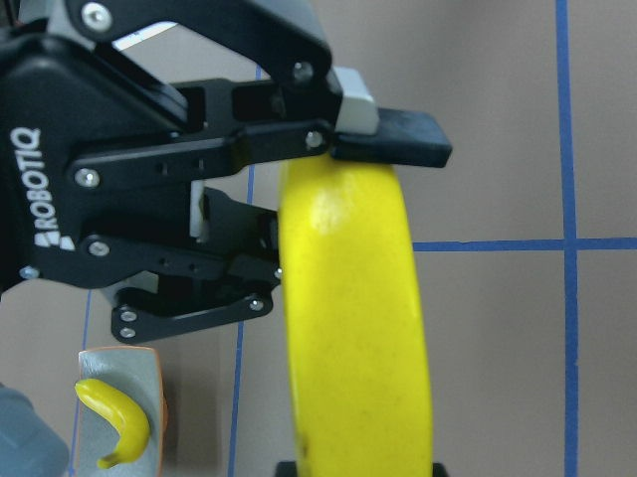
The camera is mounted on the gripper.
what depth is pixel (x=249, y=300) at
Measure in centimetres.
17cm.
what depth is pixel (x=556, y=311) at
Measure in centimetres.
41cm.
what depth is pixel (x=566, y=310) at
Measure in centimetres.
41cm.
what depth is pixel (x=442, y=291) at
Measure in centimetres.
47cm.
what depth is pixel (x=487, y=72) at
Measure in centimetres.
47cm.
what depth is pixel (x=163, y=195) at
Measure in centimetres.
14cm.
